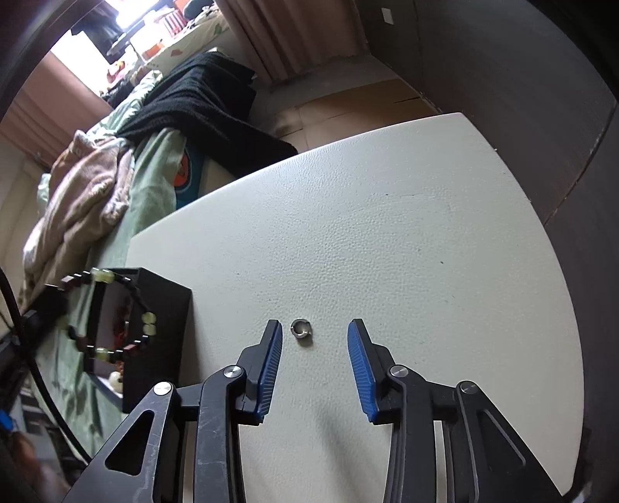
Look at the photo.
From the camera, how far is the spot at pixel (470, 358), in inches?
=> roughly 4.2 inches
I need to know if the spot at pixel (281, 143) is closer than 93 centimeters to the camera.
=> yes
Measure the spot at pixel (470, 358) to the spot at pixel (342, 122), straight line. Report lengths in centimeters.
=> roughly 96.4 centimeters
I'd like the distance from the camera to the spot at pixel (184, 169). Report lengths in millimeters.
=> roughly 474 millimeters
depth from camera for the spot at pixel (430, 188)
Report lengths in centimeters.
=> roughly 15.0 centimeters
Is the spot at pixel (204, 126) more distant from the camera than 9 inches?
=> yes
